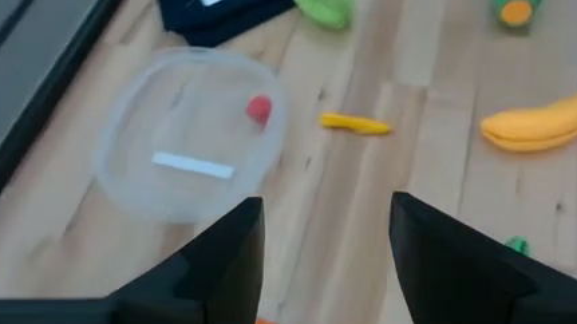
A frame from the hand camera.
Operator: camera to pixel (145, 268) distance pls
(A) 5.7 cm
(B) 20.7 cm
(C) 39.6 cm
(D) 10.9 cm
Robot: (C) 39.6 cm
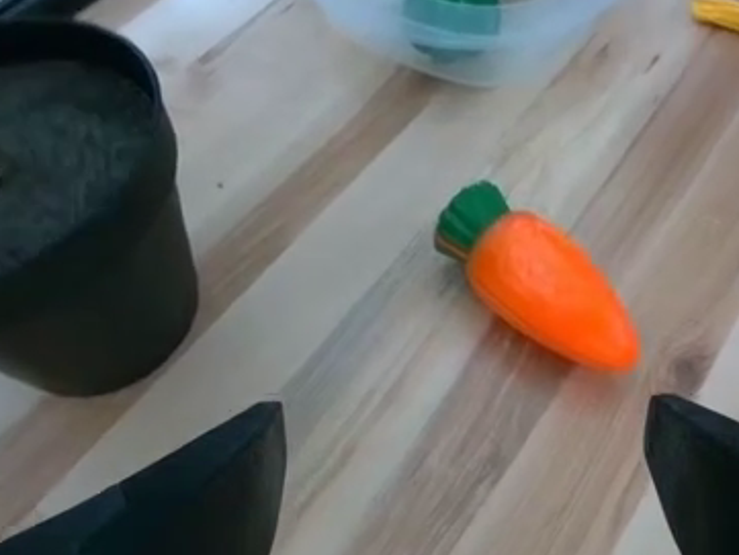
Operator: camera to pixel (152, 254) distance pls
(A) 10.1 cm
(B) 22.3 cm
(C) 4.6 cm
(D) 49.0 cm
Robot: (B) 22.3 cm
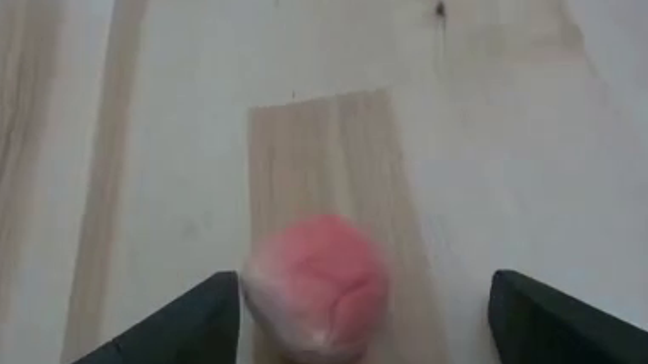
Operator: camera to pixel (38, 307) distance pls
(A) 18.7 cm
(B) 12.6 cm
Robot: (B) 12.6 cm
